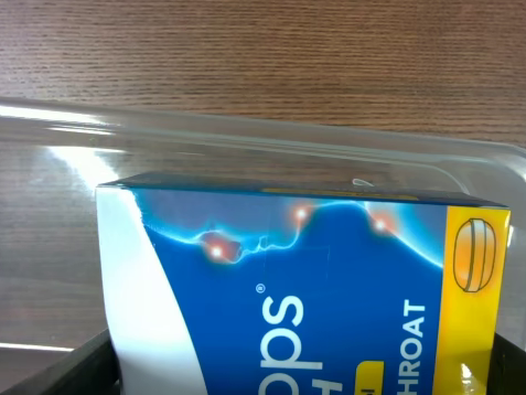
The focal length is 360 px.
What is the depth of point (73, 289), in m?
0.19
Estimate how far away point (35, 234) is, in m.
0.19
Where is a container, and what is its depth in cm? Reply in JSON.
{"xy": [42, 150], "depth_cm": 18.4}
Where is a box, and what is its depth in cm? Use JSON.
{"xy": [287, 289], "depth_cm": 6.6}
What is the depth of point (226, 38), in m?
0.18
